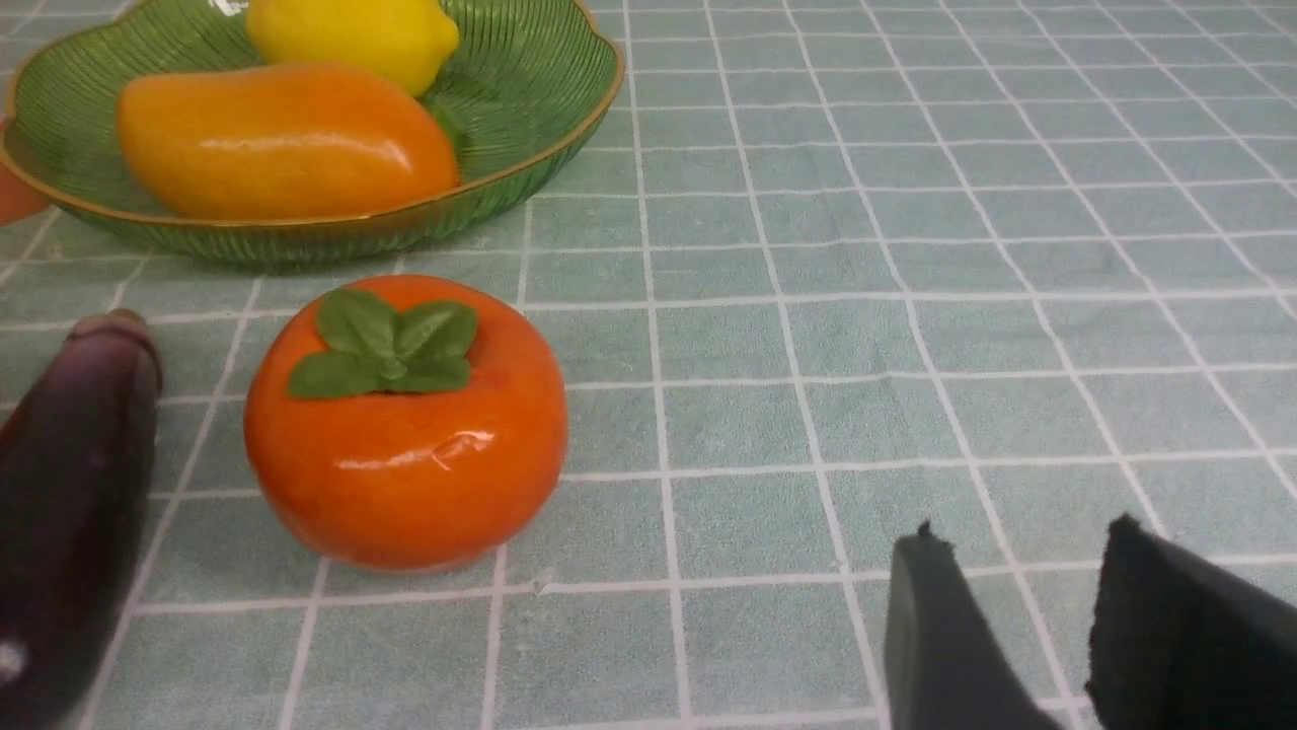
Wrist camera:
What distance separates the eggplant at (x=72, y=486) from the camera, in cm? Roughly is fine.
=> 24
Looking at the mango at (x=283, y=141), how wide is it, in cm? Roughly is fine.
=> 6
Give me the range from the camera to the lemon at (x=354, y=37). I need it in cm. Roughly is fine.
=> 41
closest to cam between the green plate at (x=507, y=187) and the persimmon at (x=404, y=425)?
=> persimmon
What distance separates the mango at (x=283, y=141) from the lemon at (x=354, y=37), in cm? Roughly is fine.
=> 11
